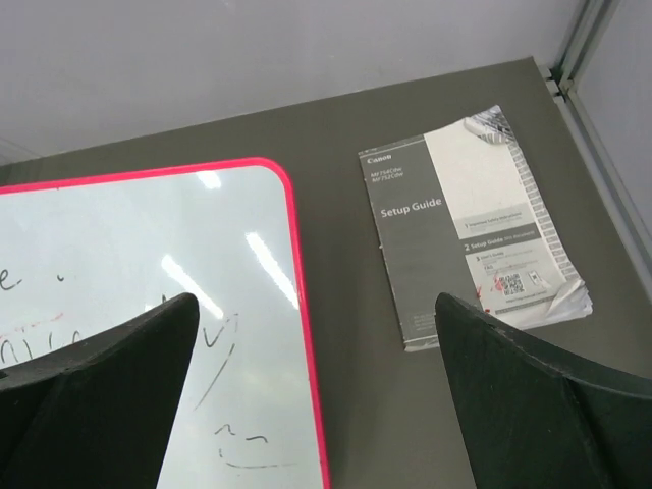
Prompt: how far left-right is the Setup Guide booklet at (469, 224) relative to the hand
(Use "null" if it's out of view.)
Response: right by 16.5cm

